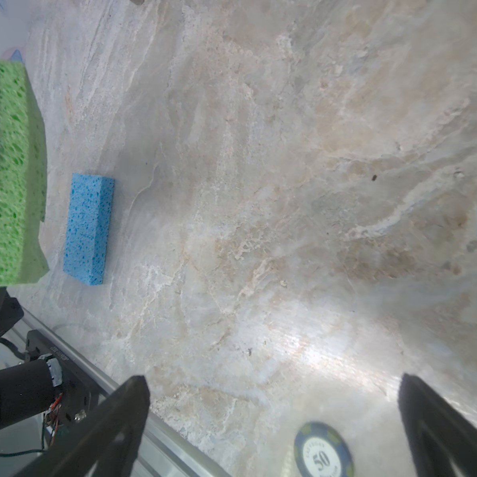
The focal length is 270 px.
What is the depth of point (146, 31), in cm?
28.7
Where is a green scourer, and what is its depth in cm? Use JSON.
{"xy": [6, 257], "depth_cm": 14.1}
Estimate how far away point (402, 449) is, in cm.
15.2
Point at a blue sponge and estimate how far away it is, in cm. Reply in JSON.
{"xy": [85, 225], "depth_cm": 31.7}
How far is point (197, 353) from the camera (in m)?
0.237
